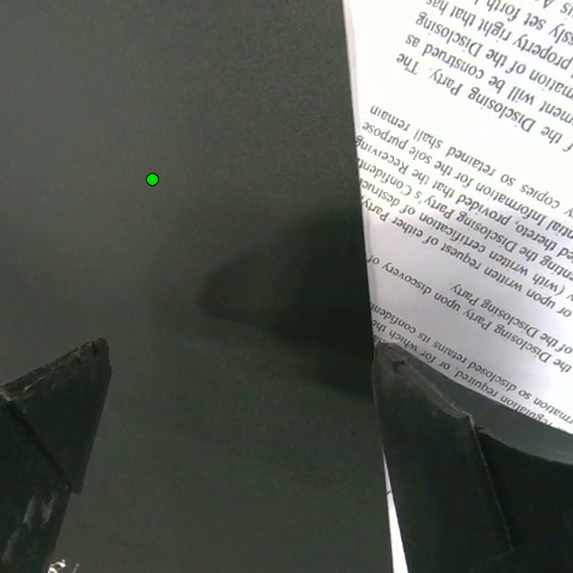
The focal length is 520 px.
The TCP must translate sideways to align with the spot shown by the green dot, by 0.025 metres to the left.
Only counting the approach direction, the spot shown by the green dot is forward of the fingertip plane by 0.043 metres.
